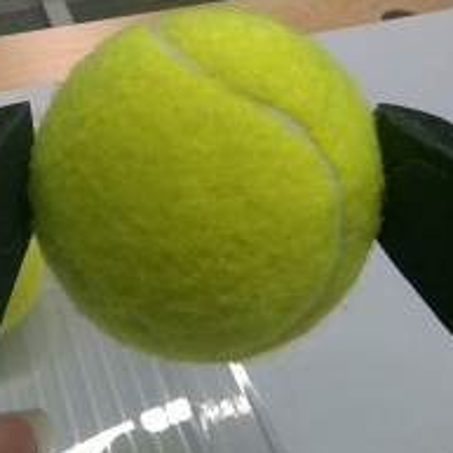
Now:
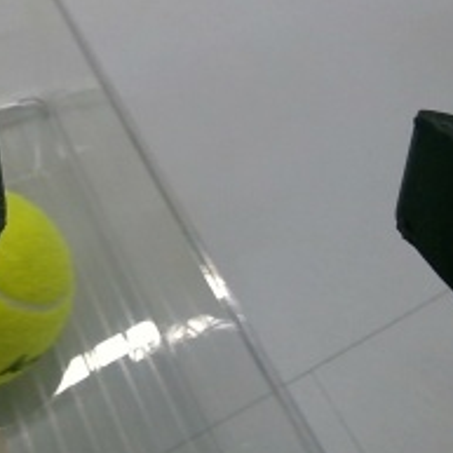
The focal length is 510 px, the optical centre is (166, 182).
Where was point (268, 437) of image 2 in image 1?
out of view
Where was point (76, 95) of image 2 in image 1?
hidden
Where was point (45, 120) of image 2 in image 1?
hidden
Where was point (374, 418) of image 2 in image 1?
out of view
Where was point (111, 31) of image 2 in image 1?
hidden
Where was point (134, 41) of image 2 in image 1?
hidden
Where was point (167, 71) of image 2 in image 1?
hidden
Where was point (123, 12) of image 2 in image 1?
hidden
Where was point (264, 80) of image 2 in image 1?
hidden
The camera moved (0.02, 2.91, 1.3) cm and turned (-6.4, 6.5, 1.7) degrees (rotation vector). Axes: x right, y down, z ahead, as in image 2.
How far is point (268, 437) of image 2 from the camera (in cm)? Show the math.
Match in image 1: out of view, so can't triangulate
Estimated depth ≈ 18.4 cm
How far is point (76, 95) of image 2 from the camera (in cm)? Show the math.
Match in image 1: hidden, so can't triangulate
Estimated depth ≈ 27.5 cm
